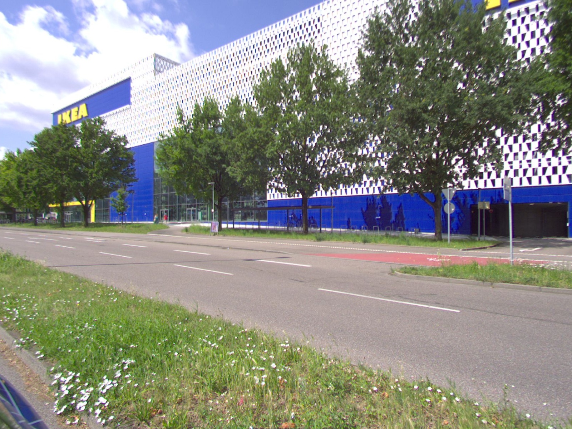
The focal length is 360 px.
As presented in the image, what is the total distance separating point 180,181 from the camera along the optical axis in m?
34.2

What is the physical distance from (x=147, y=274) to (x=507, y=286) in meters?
9.19

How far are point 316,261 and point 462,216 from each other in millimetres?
26405

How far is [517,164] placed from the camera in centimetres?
3252

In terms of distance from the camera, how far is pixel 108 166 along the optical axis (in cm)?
5338

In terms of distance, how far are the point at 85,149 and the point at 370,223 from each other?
131 feet

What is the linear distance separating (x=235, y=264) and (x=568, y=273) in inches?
397

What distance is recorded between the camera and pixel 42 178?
46374 millimetres

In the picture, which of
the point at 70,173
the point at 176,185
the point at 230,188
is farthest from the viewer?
the point at 70,173

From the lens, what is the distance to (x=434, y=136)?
70.7 ft

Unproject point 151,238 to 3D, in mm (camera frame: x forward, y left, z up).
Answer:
(29939, 11270, -1996)

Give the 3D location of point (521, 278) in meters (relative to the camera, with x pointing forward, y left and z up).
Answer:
(8.87, -5.88, -1.56)

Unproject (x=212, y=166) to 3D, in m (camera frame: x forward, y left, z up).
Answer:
(35.44, 7.25, 4.62)

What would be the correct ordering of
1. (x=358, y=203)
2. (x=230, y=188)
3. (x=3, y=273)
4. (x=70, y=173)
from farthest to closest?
(x=70, y=173)
(x=358, y=203)
(x=230, y=188)
(x=3, y=273)

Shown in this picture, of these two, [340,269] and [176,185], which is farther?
[176,185]

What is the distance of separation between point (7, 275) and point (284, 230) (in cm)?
3758

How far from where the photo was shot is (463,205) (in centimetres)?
3528

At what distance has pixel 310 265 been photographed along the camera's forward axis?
13.0 m

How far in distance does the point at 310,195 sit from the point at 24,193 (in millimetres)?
46443

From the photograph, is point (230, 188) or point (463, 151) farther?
point (230, 188)

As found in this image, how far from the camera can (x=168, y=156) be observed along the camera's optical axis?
33.6m

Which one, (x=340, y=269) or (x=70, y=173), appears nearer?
(x=340, y=269)

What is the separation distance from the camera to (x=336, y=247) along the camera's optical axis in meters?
20.7
